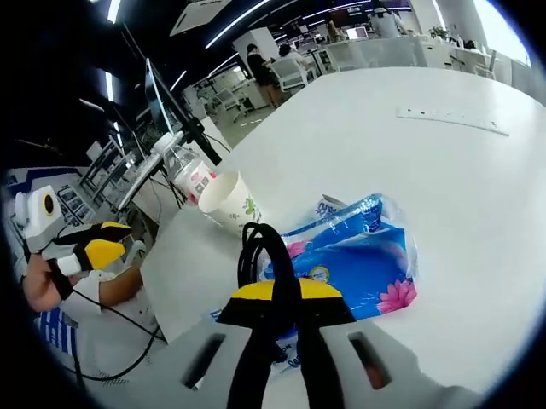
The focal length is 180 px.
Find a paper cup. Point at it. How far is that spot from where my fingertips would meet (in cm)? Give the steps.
Where the fingertips would meet: pixel (295, 273), depth ≈ 12.8 cm
Paper cup: pixel (226, 199), depth ≈ 19.7 cm
Forward = object depth - fingertip depth = 19.7 - 12.8 = 6.9 cm
Right of the fingertips ≈ -7.2 cm
Down from the fingertips ≈ -5.5 cm
Total distance = √(forward² + right² + down²) = √(6.9² + (-7.2)² + (-5.5)²) = 11.4 cm
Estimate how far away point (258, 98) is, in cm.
368.7
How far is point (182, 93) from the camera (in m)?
4.04
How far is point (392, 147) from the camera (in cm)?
24.5
